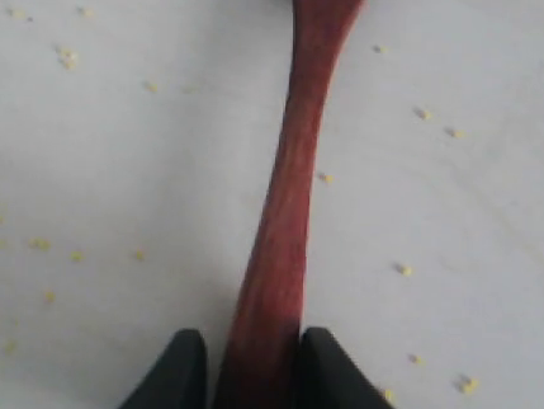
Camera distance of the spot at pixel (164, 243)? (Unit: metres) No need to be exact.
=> 0.14m
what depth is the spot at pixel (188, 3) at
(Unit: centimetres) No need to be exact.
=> 15cm
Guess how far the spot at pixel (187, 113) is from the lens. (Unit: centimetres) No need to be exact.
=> 14cm
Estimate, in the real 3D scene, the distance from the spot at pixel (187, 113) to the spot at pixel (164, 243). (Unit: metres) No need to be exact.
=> 0.03m
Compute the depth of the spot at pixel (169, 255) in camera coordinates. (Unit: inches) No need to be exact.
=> 5in
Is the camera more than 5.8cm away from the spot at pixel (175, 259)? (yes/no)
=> Yes
